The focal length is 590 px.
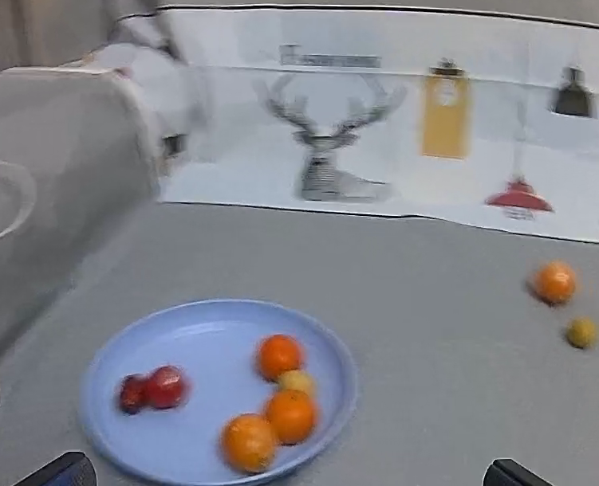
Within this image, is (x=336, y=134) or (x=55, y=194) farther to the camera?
(x=336, y=134)

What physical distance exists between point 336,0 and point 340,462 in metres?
0.612

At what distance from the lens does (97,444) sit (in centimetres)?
39.3

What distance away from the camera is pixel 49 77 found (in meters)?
0.653

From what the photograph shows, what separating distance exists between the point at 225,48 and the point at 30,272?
16.86 inches

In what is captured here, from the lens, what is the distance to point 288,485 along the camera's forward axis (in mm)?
364

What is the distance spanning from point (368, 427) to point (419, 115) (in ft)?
1.543

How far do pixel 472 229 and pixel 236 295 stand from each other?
282 mm

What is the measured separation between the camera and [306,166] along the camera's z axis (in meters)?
0.774

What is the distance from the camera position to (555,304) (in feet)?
1.741

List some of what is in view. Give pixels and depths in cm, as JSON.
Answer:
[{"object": "yellow fruit", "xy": [581, 333], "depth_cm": 47.3}, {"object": "blue plate", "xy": [153, 345], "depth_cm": 47.9}]

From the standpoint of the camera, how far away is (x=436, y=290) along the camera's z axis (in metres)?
0.561

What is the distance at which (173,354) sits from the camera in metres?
0.473

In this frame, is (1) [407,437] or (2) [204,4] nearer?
(1) [407,437]

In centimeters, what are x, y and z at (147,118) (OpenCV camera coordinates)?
(-18.3, -15.5, 70.5)

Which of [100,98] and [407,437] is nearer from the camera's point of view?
[407,437]

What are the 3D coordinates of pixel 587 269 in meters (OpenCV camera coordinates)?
(0.306, 0.021, 0.583)

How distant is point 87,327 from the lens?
0.523 meters
